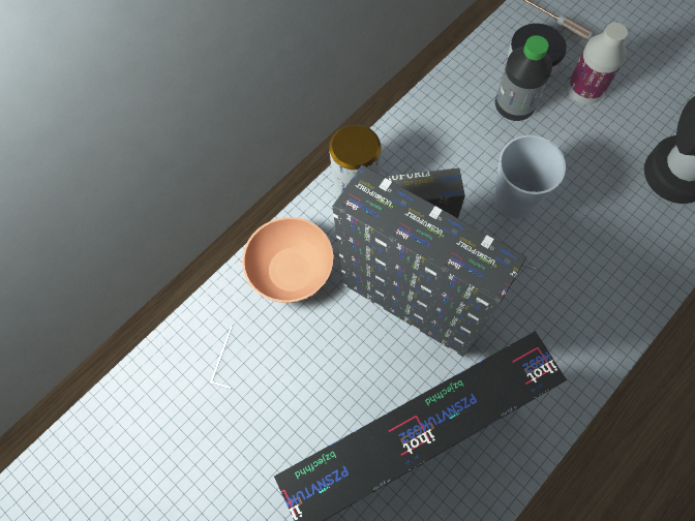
What's the depth to the bowl at 288,259?
=> ~85.5 cm.
the camera and the cup at 527,173 less than 100 cm apart? True or false?
=> True.
please estimate depth for the bottle at 598,64
=> ~84.4 cm.
quick check: point 141,472 or point 395,423 closer to cam?
=> Point 395,423.
What is the distance between the camera and point 215,125?
=> ~126.2 cm.
